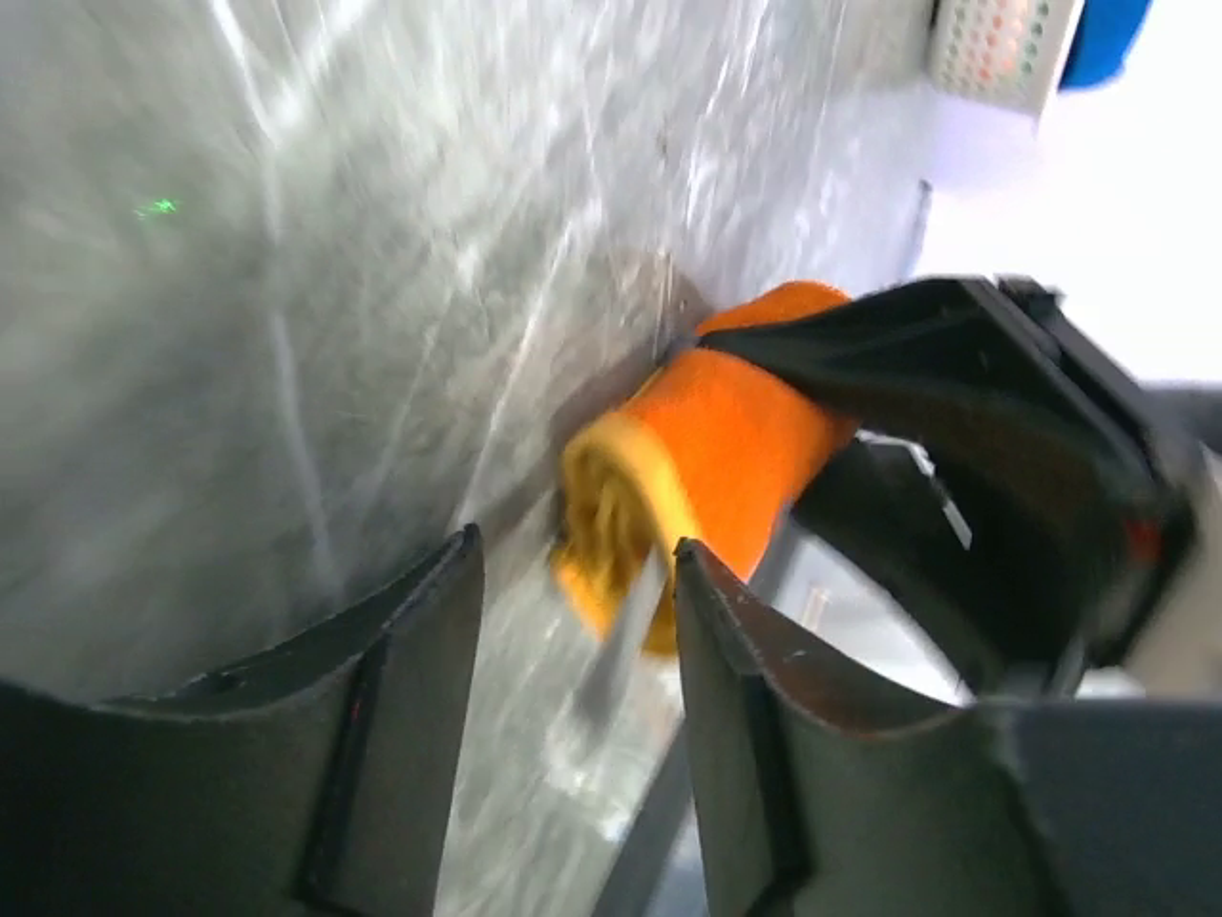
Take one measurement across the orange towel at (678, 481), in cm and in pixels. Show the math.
True span ≈ 8.2 cm
Edge pixels: (581, 616), (759, 370)
Apparent span = sqrt((759 - 581)^2 + (616 - 370)^2) = 304 px
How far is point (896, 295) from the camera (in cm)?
22.0
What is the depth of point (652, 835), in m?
0.406
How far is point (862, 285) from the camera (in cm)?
55.0
